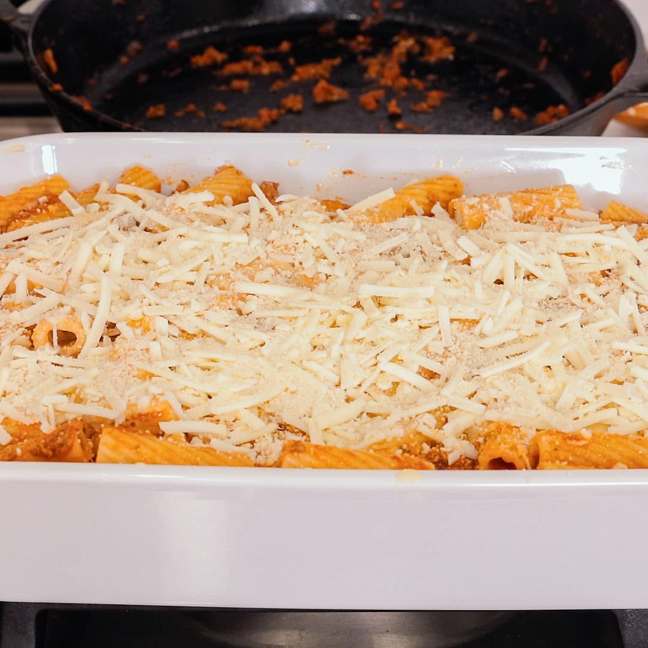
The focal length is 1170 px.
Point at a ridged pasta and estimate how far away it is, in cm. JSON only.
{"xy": [161, 451], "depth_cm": 36.3}
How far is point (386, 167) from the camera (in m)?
0.469
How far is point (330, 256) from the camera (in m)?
0.427
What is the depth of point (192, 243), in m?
0.428
